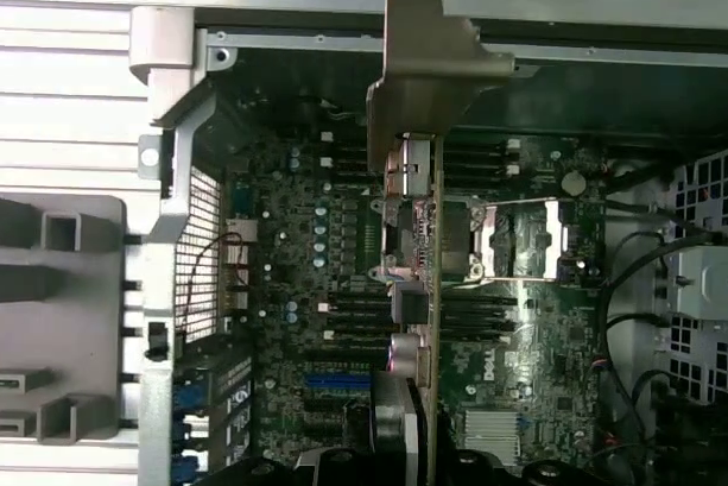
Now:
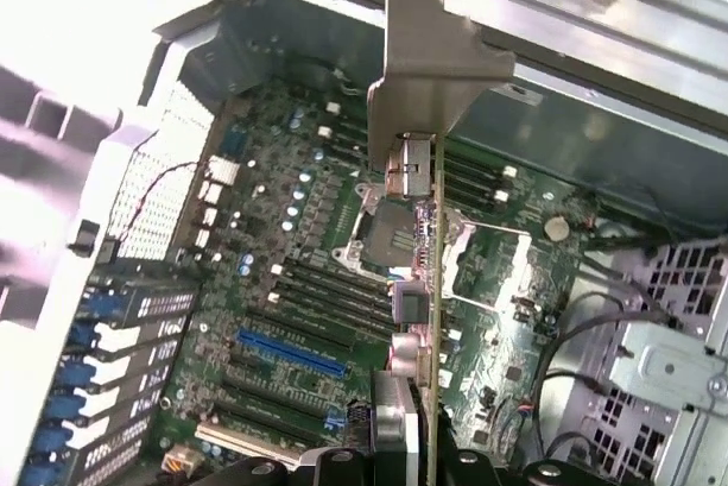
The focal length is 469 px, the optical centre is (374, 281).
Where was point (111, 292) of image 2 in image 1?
[187, 383]
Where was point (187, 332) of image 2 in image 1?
[254, 393]
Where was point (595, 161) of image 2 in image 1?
[596, 109]
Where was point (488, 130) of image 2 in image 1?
[484, 111]
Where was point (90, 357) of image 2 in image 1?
[187, 449]
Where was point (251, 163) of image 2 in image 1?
[265, 214]
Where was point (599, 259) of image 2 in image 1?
[620, 199]
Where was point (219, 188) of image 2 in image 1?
[245, 248]
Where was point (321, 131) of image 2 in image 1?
[322, 162]
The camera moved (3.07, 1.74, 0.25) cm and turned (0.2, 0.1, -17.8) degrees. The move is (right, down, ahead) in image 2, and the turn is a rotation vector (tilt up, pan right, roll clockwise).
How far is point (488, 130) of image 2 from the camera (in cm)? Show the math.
Same point in image 1: (484, 111)
Lens distortion: small
Without the rotation = (484, 111) rotated by (-0.2, -0.1, 17.8) degrees = (529, 154)
Disparity in x = 529 − 488 = 41 px
Pixels from centre = 529 − 374 = 155 px
Depth = (focal length × move right − pixels from centre × move ahead) ÷ disparity = (469 × 3.07 − 155 × 0.25) ÷ 41 = (1439.83 − 38.75) ÷ 41 = 1401.08 ÷ 41 = 34.2 cm
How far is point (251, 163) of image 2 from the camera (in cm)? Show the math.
Same point in image 1: (265, 214)
Lens distortion: small
Without the rotation = (265, 214) rotated by (-0.2, -0.1, 17.8) degrees = (290, 185)
Disparity in x = 290 − 251 = 39 px
Pixels from centre = 290 − 374 = -84 px
Depth = (focal length × move right − pixels from centre × move ahead) ÷ disparity = (469 × 3.07 − (-84) × 0.25) ÷ 39 = (1439.83 − (-21)) ÷ 39 = 1460.83 ÷ 39 = 37.5 cm
